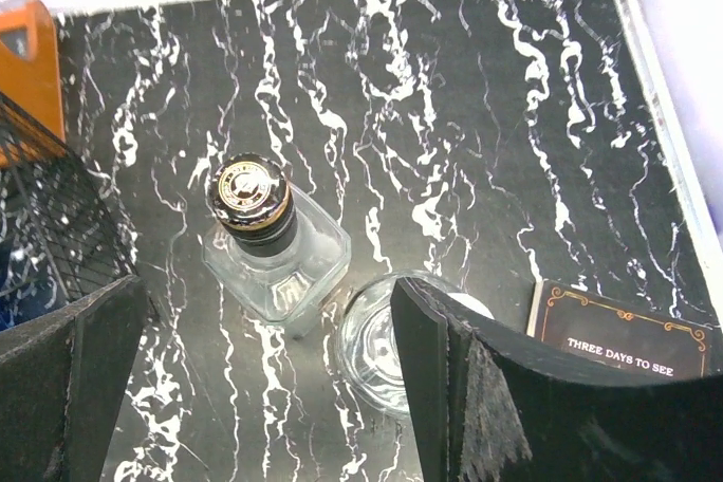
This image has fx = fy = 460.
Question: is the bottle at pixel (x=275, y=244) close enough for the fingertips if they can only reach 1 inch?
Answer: No.

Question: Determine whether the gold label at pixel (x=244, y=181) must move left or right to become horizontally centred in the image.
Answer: Right.

